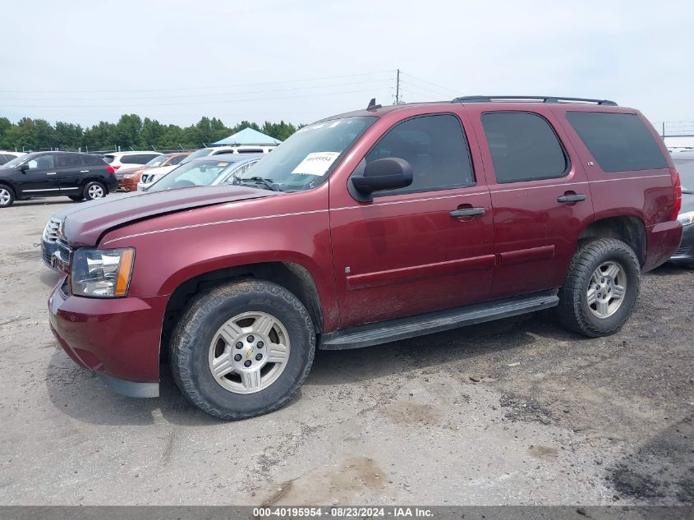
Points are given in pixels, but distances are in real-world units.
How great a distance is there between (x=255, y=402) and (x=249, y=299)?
0.63 m

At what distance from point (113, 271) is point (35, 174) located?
15.9 metres

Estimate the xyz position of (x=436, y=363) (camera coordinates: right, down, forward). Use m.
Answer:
(0.66, 0.77, 4.21)

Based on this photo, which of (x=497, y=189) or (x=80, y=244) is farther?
(x=497, y=189)

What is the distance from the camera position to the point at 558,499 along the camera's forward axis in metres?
2.60

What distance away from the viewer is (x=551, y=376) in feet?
12.9

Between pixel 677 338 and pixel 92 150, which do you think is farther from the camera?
pixel 92 150

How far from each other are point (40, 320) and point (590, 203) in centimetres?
503

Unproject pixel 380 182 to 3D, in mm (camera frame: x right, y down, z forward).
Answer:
(206, -472, 3463)

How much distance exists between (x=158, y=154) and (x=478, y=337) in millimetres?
23253

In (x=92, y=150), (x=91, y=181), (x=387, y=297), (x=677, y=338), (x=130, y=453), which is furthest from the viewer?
(x=92, y=150)

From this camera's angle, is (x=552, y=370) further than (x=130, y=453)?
Yes

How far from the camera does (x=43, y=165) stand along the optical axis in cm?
1677

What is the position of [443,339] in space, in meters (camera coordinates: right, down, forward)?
(0.81, 0.66, 4.71)

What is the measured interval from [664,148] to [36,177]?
16.7 meters

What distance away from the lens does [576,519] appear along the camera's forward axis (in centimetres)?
245

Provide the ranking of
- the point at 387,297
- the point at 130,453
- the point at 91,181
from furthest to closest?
1. the point at 91,181
2. the point at 387,297
3. the point at 130,453

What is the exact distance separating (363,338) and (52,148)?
186 ft

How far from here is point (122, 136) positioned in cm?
5781

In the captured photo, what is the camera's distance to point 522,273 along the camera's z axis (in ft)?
14.0

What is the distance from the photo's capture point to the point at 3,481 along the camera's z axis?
2809mm

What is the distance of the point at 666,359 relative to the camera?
4.20 m

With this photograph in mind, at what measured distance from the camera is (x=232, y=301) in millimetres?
3248
